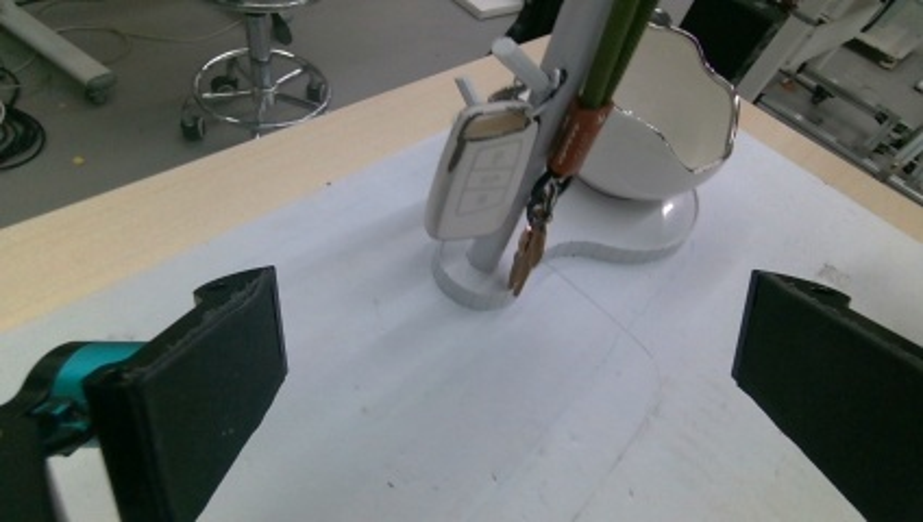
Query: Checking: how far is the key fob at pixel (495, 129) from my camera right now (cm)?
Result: Roughly 18.5 cm.
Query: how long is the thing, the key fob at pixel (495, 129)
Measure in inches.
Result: Roughly 2.6 in.
